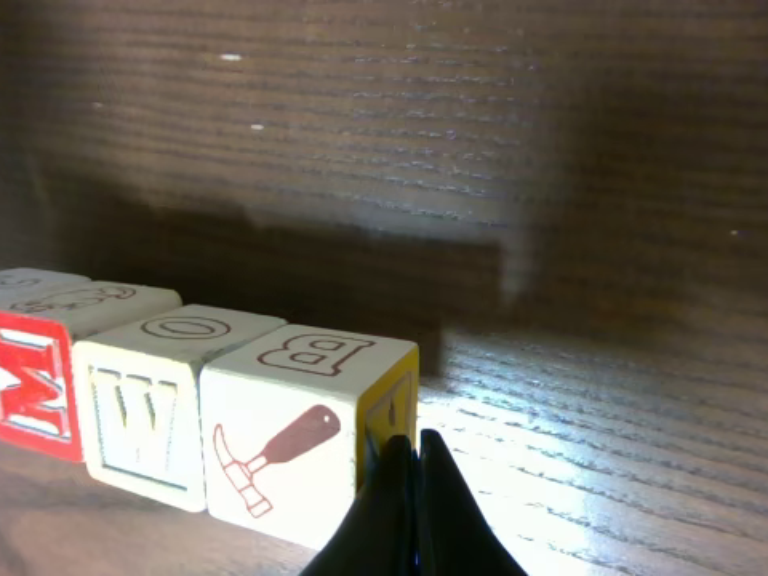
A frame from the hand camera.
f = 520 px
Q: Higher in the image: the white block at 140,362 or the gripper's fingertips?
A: the white block at 140,362
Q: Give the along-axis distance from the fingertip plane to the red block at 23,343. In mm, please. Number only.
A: 19
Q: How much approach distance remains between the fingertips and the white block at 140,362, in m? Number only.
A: 0.006
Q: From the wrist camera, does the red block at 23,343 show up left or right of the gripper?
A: left
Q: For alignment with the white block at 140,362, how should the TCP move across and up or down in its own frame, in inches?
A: left 1.8 / up 0.8
